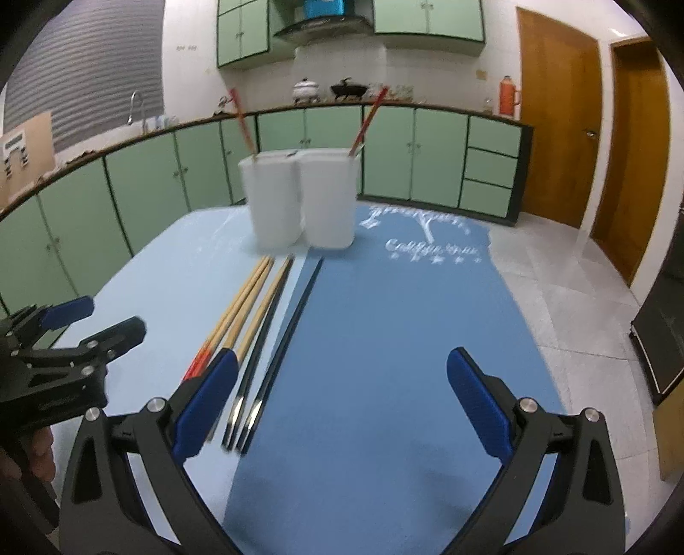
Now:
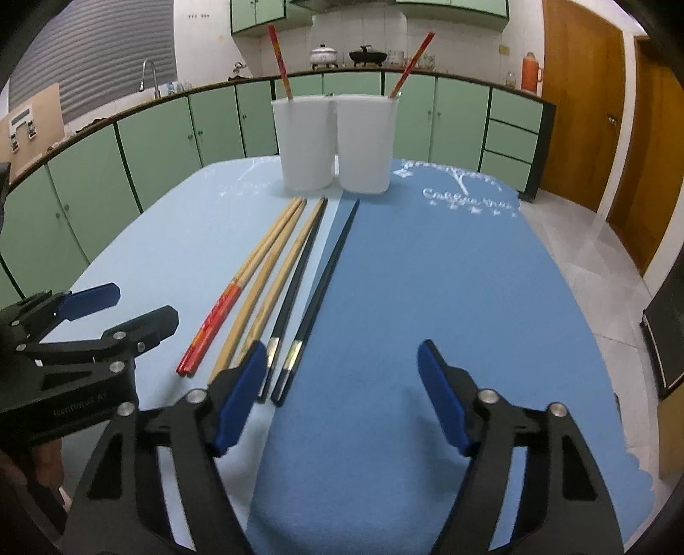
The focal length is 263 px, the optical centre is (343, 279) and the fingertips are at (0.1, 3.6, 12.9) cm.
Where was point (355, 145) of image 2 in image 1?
[319, 204]
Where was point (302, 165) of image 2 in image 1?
[271, 222]
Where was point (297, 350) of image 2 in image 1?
[257, 409]
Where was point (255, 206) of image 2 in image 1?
[227, 265]
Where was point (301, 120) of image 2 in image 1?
[267, 180]
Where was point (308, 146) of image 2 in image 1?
[276, 204]
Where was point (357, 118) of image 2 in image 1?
[320, 178]
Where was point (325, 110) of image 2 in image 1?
[289, 171]
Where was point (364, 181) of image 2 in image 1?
[329, 237]
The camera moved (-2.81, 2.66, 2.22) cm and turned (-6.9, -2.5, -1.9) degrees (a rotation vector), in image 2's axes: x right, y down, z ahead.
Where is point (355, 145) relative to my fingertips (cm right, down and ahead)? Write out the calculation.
Same point in image 1: (319, 204)
Lens distortion: too large to triangulate
Depth ≈ 28.3 cm
Right of the camera ≈ 1.5 cm
Down from the camera ≈ -15.9 cm
Offset = (right, down, depth) - fingertips = (1.5, -15.9, 28.3) - (0.1, 3.6, 12.9) = (1.4, -19.5, 15.4) cm
If I closed now, would that point be between the fingertips? no
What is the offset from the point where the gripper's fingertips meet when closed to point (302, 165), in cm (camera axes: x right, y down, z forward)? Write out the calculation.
Same point in image 1: (271, 222)
Lens distortion: too large to triangulate
Depth ≈ 30.9 cm
Right of the camera ≈ -5.2 cm
Down from the camera ≈ -14.5 cm
Offset = (right, down, depth) - fingertips = (-5.2, -14.5, 30.9) - (0.1, 3.6, 12.9) = (-5.3, -18.1, 18.0) cm
If I closed now, would that point be between the fingertips? no
